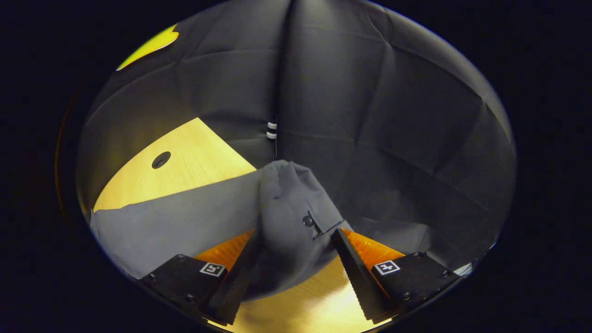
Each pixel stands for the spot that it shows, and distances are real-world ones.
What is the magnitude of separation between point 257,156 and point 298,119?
246mm

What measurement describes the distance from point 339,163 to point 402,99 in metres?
0.325

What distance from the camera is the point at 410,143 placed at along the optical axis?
0.363 m

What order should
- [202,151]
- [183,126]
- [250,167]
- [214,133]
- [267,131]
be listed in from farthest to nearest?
[267,131], [183,126], [214,133], [202,151], [250,167]

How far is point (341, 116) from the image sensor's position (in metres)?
0.389

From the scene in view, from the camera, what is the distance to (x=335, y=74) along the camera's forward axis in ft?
1.000

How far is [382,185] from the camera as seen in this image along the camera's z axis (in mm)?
501

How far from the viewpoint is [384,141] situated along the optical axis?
1.339ft

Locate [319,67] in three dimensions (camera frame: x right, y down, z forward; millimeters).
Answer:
(58, -301, 295)

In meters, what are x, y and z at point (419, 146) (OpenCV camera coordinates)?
(0.388, -0.086, 0.345)

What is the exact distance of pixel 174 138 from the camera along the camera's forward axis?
28.0 centimetres

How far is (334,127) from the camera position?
0.414m

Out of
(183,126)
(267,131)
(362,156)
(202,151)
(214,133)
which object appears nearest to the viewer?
(202,151)

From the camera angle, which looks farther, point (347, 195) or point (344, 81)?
point (347, 195)

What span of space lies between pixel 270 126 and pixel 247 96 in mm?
153

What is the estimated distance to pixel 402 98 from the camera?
294mm

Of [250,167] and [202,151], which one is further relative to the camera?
[202,151]

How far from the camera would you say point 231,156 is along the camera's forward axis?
0.769 feet

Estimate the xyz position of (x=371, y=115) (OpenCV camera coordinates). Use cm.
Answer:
(22.1, -18.4, 37.2)

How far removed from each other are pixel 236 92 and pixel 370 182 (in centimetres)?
57.6

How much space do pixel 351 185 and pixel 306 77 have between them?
454mm

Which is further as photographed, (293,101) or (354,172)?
(354,172)

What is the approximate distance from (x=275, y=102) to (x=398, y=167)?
1.623 ft
